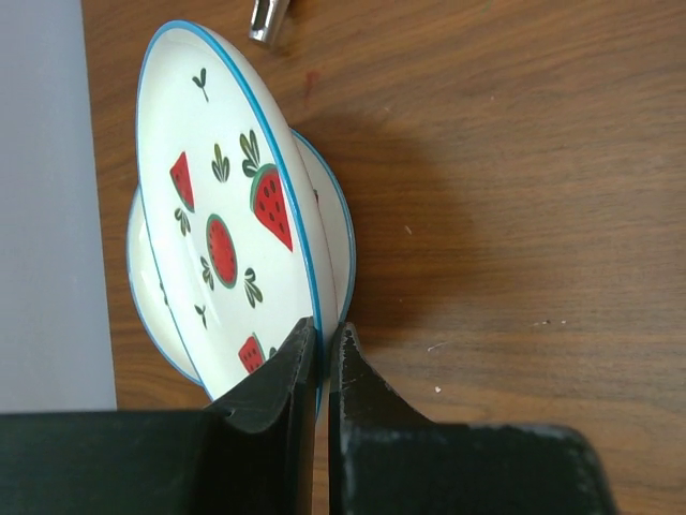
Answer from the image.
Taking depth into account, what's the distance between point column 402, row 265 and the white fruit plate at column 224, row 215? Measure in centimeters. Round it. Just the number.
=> 12
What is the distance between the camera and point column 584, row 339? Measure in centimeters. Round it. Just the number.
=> 23
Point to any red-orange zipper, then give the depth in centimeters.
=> not in this picture
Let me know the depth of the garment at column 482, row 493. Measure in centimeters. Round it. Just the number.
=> not in the image
